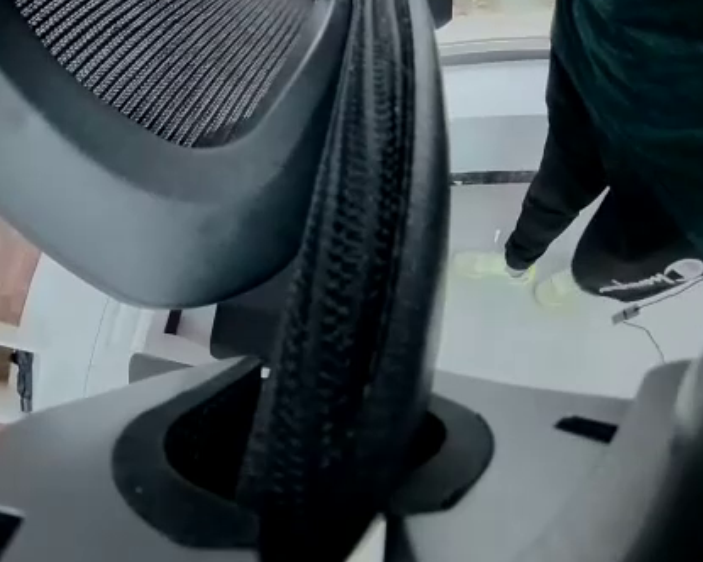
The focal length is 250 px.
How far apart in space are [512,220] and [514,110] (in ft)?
1.506

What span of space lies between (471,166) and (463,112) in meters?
0.263

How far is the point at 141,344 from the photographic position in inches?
22.19

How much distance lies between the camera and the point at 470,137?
31.70 inches

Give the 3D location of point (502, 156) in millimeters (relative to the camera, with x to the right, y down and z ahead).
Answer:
(593, -436, 862)

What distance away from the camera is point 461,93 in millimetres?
731

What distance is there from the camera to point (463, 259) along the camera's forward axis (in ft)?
3.445

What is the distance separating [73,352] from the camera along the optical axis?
418 mm

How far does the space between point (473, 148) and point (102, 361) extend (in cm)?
133.4

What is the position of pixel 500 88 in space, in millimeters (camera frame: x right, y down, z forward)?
(549, -611, 689)

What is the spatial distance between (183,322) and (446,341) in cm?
133.6

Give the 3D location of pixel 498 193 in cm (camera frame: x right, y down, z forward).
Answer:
(65.5, -34.7, 103.6)

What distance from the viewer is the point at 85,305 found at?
1.439 ft

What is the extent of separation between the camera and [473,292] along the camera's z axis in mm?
1019

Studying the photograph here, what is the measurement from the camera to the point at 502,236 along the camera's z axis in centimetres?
101.5

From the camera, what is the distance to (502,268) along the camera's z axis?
99.0cm
